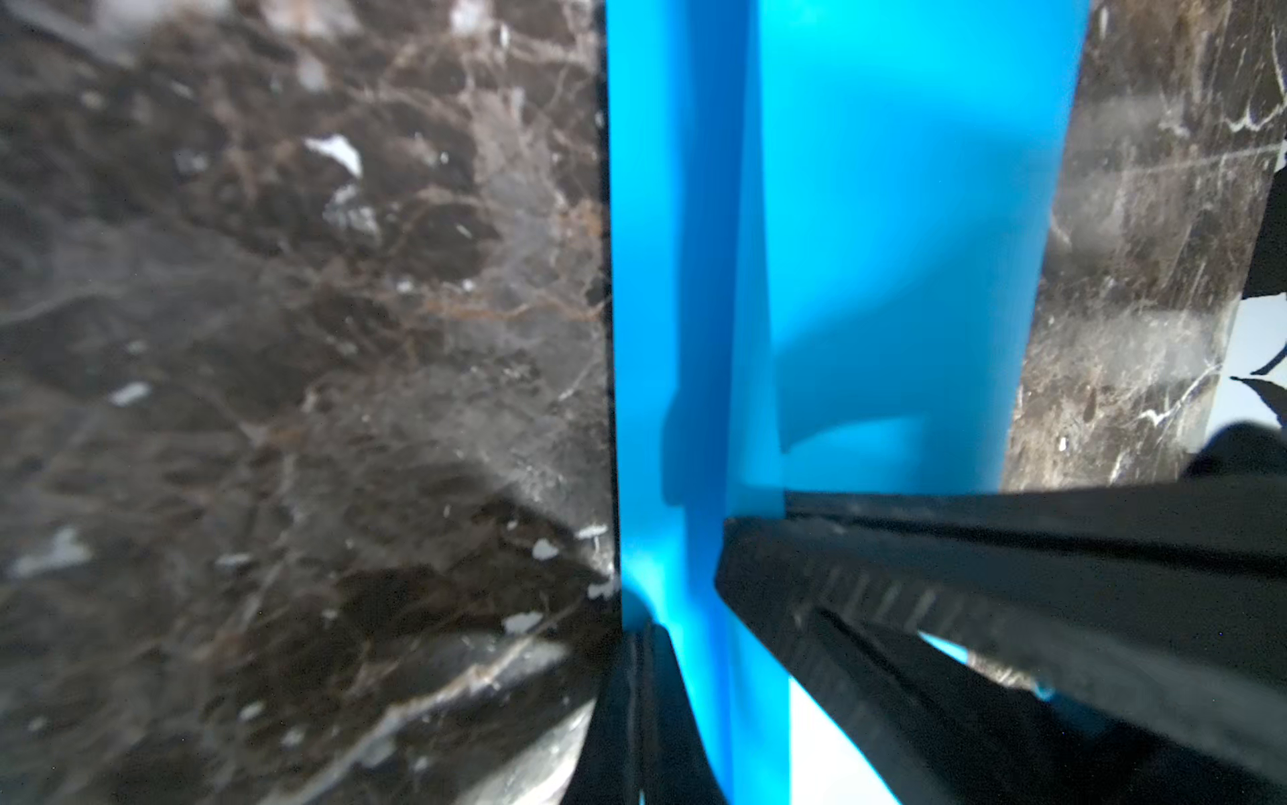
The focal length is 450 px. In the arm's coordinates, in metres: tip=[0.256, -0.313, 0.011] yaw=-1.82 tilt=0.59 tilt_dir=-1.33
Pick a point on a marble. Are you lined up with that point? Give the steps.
Marble: pixel (1150, 85)
Where the gripper would land: (632, 646)
Gap right in the image ≈ 0.226 m
Gap up in the image ≈ 0.140 m
Image right, in the arm's axes = (cos(yaw), sin(yaw)) = (cos(-1.82), sin(-1.82)) = (-0.247, -0.969)
Image up, in the arm's axes = (-sin(yaw), cos(yaw)) = (0.969, -0.247)
Move = gap right * image right + gap up * image up = 0.226 * (-0.247, -0.969) + 0.140 * (0.969, -0.247) = (0.080, -0.254) m
Goal = tip + move = (0.256, -0.313) + (0.080, -0.254) = (0.336, -0.567) m
Length of the move = sqrt(0.080^2 + (-0.254)^2) = 0.266 m
Lined up (within 0.02 m)? 0.266 >= 0.02, so no
